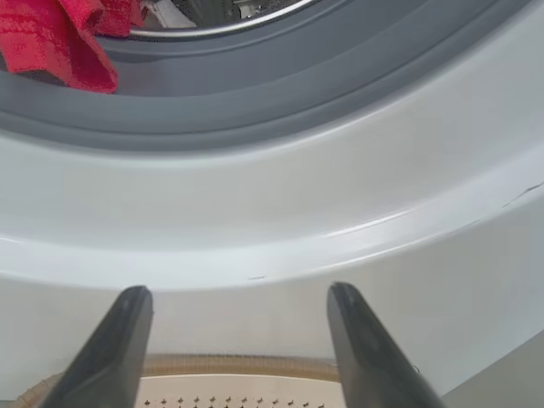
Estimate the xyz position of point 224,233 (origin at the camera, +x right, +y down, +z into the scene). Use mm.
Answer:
(-27, 17, 251)

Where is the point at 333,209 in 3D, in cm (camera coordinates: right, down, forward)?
(3.2, 0.3, 23.8)

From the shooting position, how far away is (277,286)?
25.5 cm

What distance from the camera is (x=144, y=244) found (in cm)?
24.7

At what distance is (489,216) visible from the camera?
22.3 cm

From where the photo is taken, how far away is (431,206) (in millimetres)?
228

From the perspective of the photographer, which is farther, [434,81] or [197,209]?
[197,209]

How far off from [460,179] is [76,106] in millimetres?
182

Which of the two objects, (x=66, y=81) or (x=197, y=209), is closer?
(x=66, y=81)

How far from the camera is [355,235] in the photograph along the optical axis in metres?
0.243

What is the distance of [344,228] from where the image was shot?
0.244 metres

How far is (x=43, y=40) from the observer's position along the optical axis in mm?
180

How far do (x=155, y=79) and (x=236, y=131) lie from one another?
0.142 feet

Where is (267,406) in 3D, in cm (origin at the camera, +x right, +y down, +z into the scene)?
(-0.2, 16.1, 33.8)

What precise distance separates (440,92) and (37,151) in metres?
0.186

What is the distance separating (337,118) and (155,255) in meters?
0.125

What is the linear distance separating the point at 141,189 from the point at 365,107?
0.118 m

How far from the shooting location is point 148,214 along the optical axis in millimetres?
242

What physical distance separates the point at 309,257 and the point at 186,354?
0.120 m

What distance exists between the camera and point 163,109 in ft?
0.666
